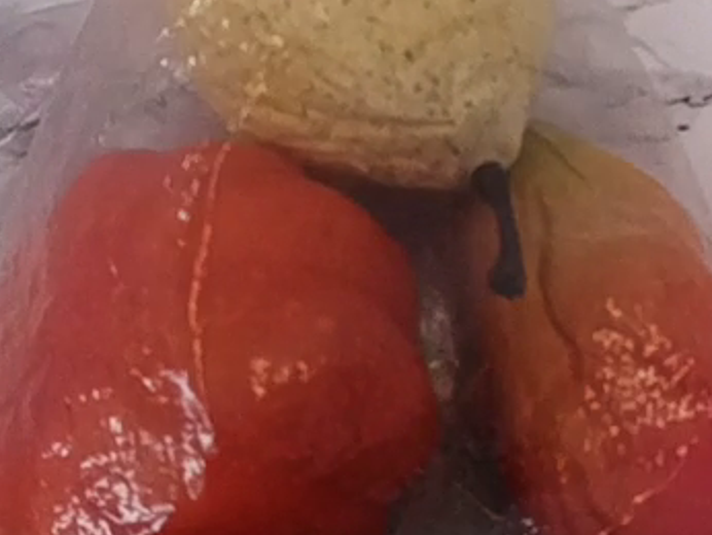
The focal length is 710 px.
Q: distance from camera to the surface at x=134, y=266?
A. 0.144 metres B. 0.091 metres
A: B
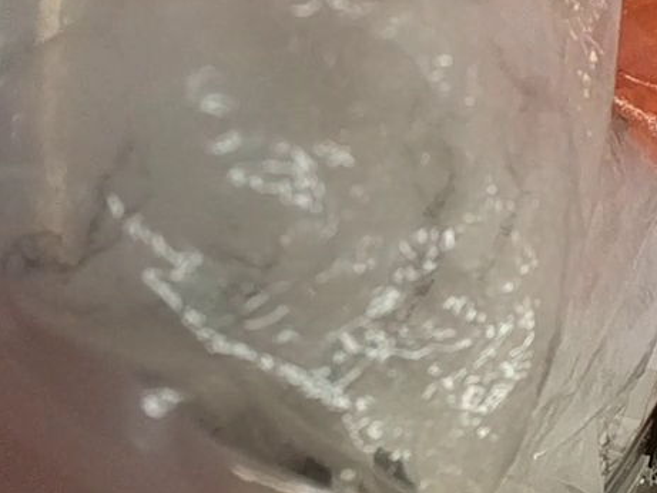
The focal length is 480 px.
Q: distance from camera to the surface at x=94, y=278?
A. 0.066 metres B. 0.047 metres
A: A
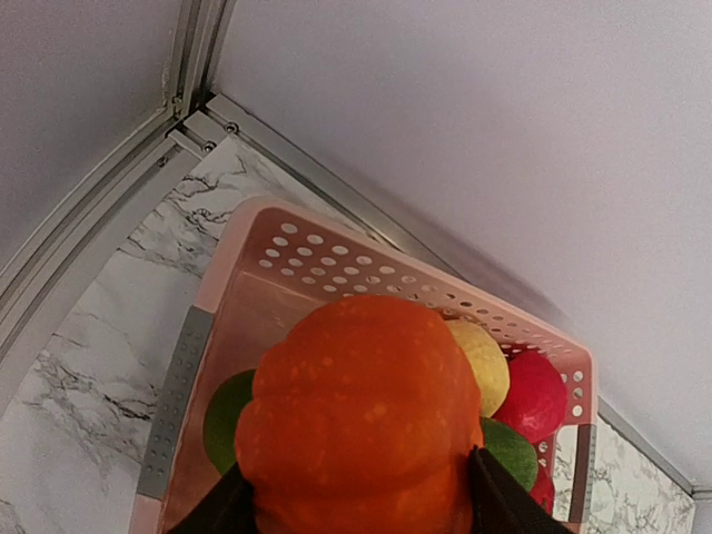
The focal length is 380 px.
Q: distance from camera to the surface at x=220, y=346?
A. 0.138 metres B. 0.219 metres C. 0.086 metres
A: B
